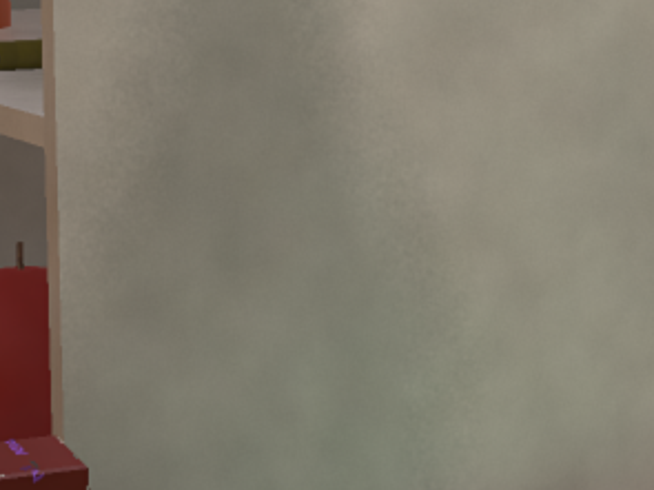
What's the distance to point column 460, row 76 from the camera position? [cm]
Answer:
57.5 cm
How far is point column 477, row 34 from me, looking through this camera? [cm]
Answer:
57.6 cm
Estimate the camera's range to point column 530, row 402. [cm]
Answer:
60.9 cm
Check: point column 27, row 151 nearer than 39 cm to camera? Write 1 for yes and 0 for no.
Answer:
0
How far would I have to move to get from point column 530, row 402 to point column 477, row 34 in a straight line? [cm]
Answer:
12.1 cm
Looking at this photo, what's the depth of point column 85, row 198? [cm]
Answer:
52.0 cm
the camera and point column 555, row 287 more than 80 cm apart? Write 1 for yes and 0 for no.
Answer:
0
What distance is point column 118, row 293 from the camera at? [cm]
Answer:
52.9 cm
